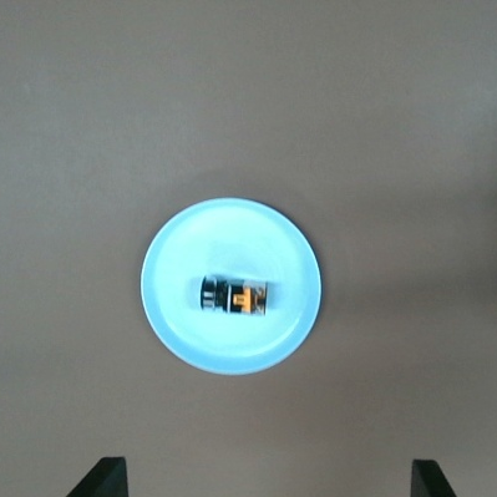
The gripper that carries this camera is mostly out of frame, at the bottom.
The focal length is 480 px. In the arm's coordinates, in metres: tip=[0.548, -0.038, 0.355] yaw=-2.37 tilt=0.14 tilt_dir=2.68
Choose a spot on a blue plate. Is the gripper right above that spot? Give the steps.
Blue plate: at (229, 237)
Where the gripper would land: (273, 289)
Offset right in the picture ≈ -0.043 m
Offset up in the picture ≈ 0.057 m
Picture right, in the arm's axes = (cos(yaw), sin(yaw)) = (cos(-2.37), sin(-2.37)) = (-0.717, -0.697)
Picture up, in the arm's axes = (-sin(yaw), cos(yaw)) = (0.697, -0.717)
Move = offset right × picture right + offset up × picture up = -0.043 × (-0.717, -0.697) + 0.057 × (0.697, -0.717) = (0.071, -0.011) m
Goal = tip + move = (0.548, -0.038) + (0.071, -0.011) = (0.619, -0.049) m
Length of the move = √(0.071² + (-0.011)²) = 0.072 m
Lined up (within 0.02 m)? 0.072 ≥ 0.02, so no
